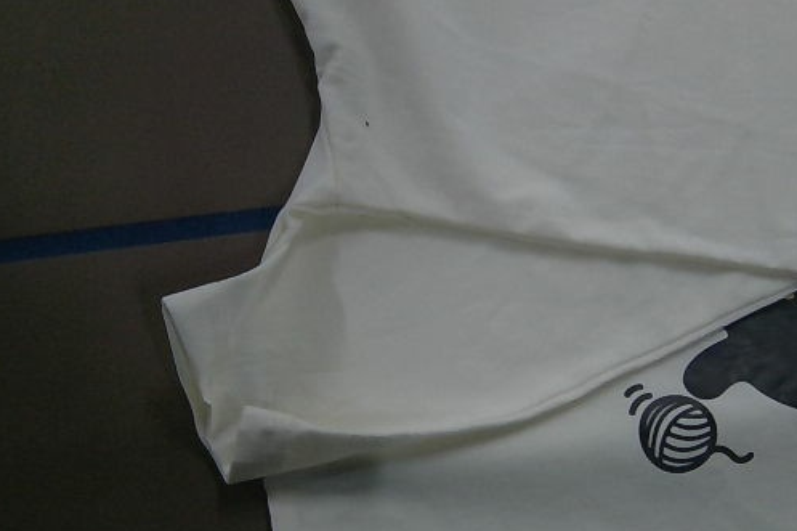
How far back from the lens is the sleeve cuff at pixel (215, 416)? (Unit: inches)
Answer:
I'd say 11.4 in.
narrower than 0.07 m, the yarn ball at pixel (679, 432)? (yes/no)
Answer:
yes
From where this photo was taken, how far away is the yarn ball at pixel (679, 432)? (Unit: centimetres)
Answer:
It's about 29.9 cm away.
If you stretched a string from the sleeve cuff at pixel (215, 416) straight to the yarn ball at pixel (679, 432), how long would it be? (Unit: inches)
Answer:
About 7.2 in apart.
